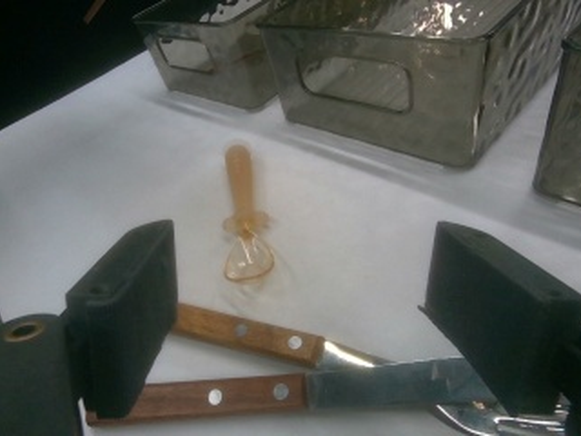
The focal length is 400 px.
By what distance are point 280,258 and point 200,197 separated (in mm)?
89

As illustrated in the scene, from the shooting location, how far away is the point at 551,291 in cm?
6.9

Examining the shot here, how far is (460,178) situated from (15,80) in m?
1.109

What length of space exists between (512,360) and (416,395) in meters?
0.082

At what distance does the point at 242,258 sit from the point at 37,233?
17.8 cm

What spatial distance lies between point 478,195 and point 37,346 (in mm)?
215

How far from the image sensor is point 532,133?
24.1cm

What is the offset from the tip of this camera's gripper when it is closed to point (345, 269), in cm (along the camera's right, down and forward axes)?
(2.6, 2.0, 9.0)

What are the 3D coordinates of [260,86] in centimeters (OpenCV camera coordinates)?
(-2.5, -11.0, 32.8)

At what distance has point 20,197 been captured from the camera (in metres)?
0.333

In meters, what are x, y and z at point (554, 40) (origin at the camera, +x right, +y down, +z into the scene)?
(0.160, -0.108, 0.249)

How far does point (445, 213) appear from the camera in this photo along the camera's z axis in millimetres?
214

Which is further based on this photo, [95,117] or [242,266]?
[95,117]

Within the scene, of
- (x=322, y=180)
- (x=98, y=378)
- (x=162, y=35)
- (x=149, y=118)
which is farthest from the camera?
(x=149, y=118)

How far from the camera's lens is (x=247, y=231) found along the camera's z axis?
0.237 m

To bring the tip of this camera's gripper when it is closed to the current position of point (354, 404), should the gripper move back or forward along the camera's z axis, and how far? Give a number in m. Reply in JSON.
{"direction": "forward", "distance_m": 0.035}

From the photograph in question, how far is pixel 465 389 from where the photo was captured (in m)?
0.143

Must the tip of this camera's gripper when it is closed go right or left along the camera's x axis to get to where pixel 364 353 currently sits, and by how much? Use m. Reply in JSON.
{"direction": "right", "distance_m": 0.029}

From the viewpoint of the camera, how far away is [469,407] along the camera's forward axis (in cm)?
14.3

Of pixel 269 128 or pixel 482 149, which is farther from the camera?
pixel 269 128

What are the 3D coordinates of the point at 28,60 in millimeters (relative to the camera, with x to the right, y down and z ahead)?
(-644, -386, 924)

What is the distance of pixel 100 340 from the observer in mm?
63

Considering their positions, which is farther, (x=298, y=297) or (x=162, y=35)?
(x=162, y=35)

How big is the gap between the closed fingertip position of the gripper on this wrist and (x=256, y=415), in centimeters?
9.0

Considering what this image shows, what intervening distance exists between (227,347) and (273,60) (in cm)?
19.7

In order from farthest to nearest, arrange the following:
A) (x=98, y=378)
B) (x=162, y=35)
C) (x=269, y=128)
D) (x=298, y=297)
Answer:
(x=162, y=35)
(x=269, y=128)
(x=298, y=297)
(x=98, y=378)

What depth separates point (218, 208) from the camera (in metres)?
0.261
